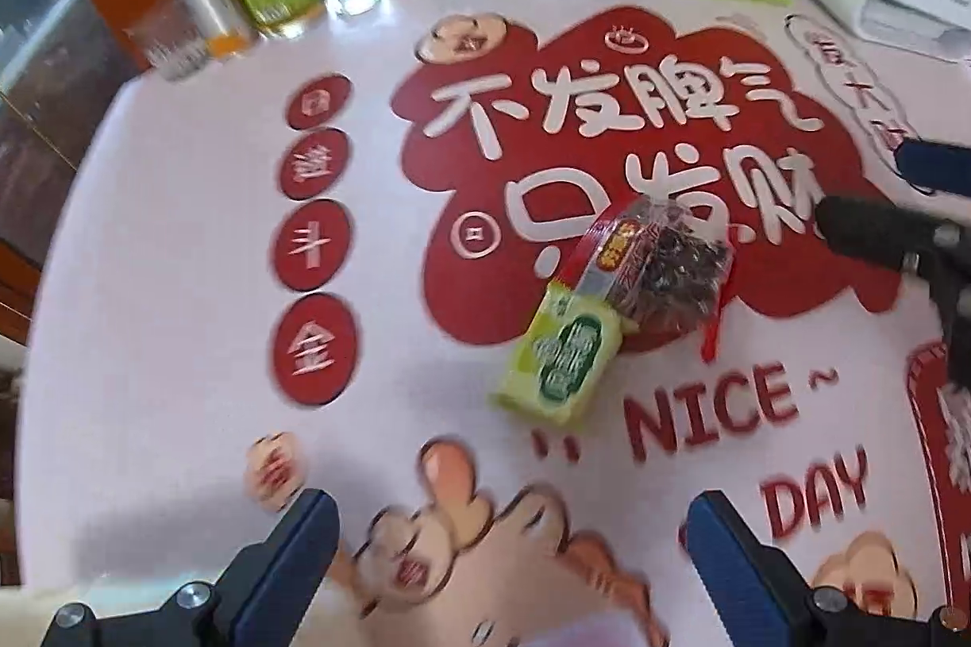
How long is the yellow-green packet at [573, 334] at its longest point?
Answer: I make the yellow-green packet at [573, 334] about 6.3 cm.
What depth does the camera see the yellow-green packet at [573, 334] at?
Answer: Depth: 22.2 cm.
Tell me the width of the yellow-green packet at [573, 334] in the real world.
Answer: The yellow-green packet at [573, 334]: about 3.9 cm.
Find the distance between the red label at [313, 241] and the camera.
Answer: Estimated at 27.1 cm.
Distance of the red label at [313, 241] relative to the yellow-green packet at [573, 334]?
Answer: It's about 16.6 cm.
